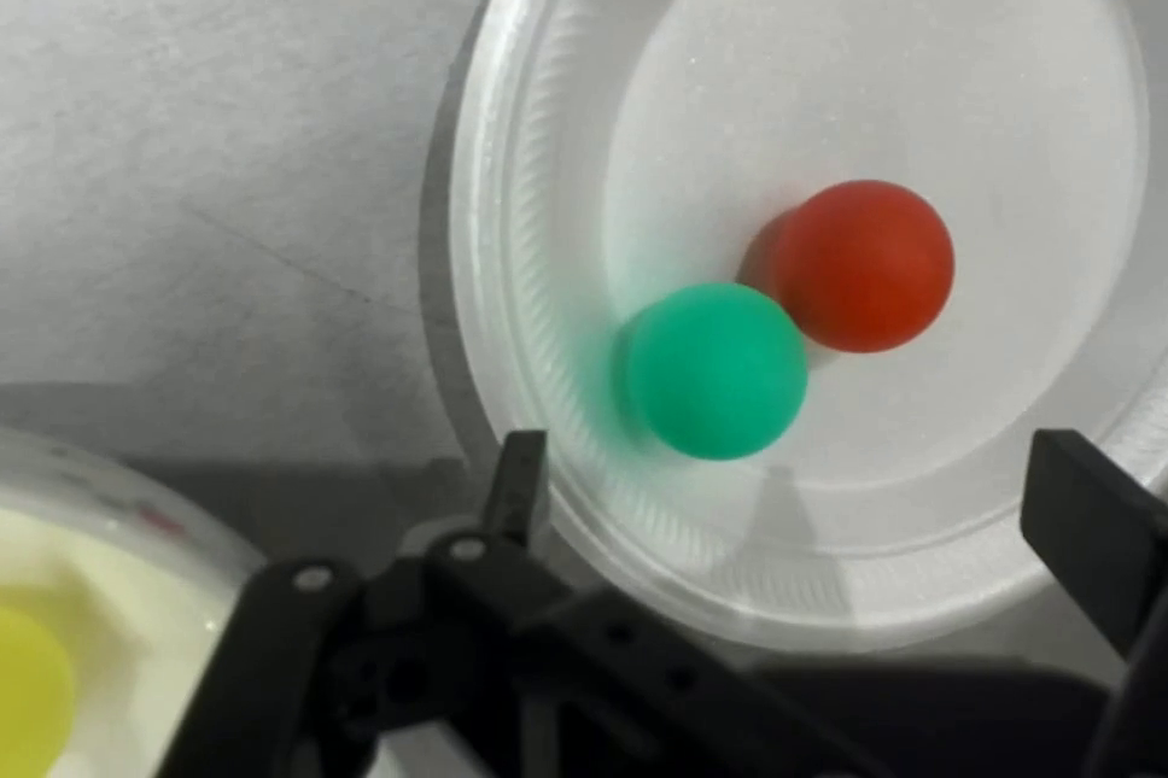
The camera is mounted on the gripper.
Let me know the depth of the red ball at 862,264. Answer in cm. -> The z-distance from the camera to the red ball at 862,264 is 19.3 cm.
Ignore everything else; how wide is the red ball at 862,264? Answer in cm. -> From the image, the width of the red ball at 862,264 is estimated at 4.1 cm.
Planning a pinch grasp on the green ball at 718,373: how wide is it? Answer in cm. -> In reality, the green ball at 718,373 is 4.6 cm wide.
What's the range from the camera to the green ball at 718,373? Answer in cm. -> The depth of the green ball at 718,373 is 19.3 cm.
